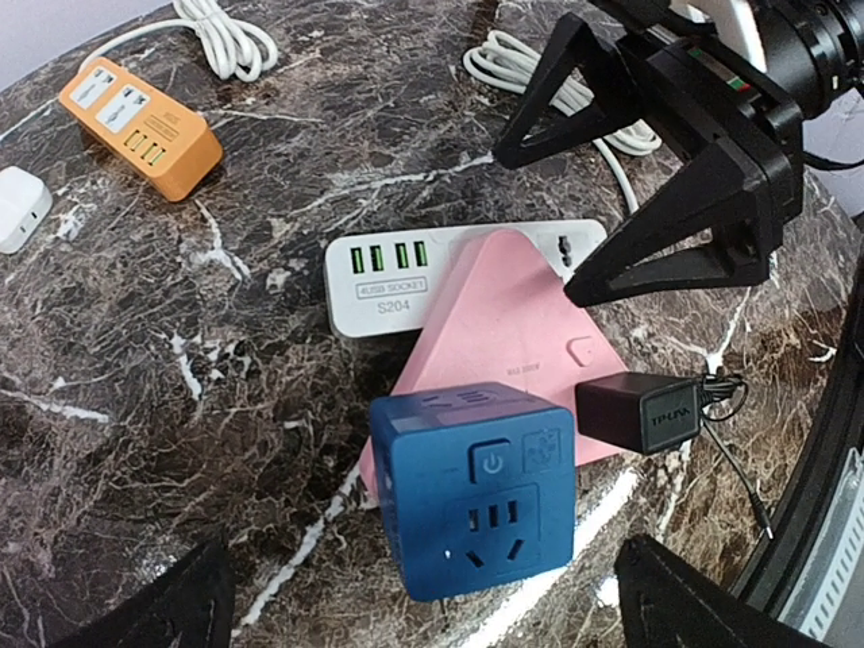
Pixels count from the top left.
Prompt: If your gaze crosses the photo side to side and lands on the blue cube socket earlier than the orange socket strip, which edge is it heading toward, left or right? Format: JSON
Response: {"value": "left"}

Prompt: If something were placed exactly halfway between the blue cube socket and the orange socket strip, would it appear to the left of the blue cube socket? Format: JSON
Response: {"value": "yes"}

